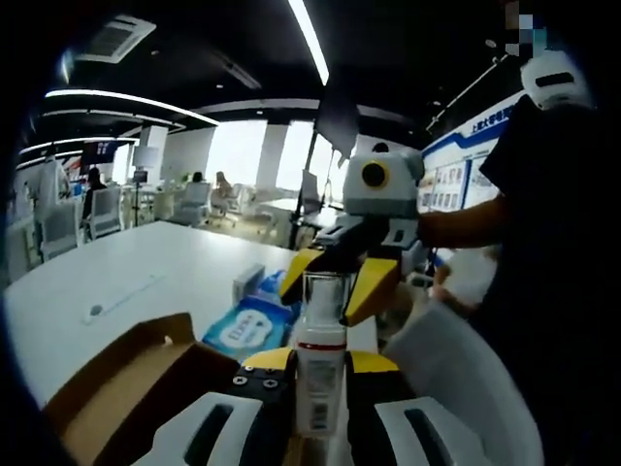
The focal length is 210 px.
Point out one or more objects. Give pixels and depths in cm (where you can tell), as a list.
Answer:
- open shoe box [116,392]
- spray bottle [320,363]: 9.6 cm

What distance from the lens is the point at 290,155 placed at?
13.745 feet

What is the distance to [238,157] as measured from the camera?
168.04 inches

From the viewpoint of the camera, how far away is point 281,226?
239.0 cm

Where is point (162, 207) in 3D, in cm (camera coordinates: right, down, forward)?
(-274.7, -83.0, 269.4)

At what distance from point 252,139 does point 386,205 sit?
5.08m

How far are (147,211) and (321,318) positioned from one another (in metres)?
4.68

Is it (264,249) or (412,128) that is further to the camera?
(412,128)

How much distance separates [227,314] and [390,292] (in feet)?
1.06

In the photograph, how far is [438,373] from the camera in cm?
22.9

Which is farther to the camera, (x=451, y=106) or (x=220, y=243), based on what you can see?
(x=451, y=106)

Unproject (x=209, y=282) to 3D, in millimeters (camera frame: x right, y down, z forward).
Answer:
(-302, 75, 491)

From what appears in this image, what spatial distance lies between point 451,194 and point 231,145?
4.80m

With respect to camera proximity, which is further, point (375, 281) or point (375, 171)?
point (375, 171)

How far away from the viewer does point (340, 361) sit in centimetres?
9.7

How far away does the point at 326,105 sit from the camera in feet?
2.36

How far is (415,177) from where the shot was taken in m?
0.18

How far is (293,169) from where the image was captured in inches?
168.49
